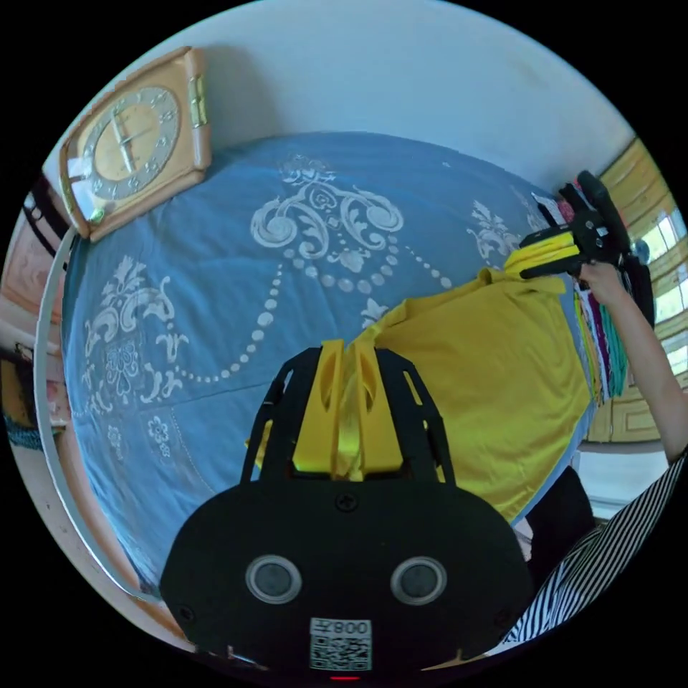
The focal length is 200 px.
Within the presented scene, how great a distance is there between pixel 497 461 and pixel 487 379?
0.194 metres

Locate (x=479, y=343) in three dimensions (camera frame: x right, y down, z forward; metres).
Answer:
(0.283, -0.012, 0.372)

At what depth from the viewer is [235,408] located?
0.286 m

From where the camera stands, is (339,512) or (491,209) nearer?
(339,512)

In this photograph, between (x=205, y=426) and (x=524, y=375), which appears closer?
(x=205, y=426)

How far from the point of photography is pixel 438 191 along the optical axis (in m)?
0.454

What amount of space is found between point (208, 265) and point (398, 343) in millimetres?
393

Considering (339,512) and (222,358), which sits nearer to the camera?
(339,512)

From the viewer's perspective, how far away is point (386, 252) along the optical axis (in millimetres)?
382

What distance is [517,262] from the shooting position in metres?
0.422

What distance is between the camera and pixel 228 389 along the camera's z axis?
11.39 inches

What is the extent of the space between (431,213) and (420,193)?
8.0cm

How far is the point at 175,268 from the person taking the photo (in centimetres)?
30.4

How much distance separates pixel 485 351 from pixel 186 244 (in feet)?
2.254

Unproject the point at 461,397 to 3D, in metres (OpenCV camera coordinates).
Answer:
(0.222, 0.093, 0.343)

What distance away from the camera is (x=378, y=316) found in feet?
1.157

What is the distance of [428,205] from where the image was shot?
43.4 centimetres

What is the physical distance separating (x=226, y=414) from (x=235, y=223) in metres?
0.380

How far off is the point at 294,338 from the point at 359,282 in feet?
0.516

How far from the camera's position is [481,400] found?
0.349 meters

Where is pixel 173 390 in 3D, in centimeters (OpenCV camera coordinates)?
(-30.2, 7.3, 26.9)

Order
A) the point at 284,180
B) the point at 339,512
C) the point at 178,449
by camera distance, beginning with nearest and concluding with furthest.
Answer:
the point at 339,512 < the point at 178,449 < the point at 284,180

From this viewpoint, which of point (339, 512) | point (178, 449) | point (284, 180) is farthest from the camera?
point (284, 180)
